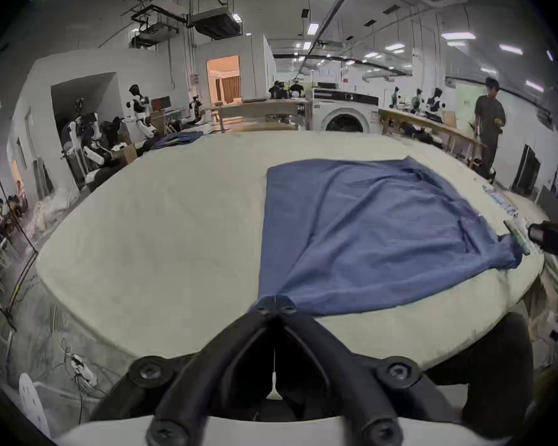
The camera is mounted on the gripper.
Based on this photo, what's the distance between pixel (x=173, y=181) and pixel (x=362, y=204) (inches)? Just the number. 19.7
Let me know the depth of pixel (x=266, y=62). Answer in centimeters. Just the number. 448.8
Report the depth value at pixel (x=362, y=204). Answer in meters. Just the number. 0.331
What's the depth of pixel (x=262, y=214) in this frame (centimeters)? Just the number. 33.2
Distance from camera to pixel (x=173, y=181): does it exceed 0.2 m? yes
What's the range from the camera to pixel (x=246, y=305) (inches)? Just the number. 7.9
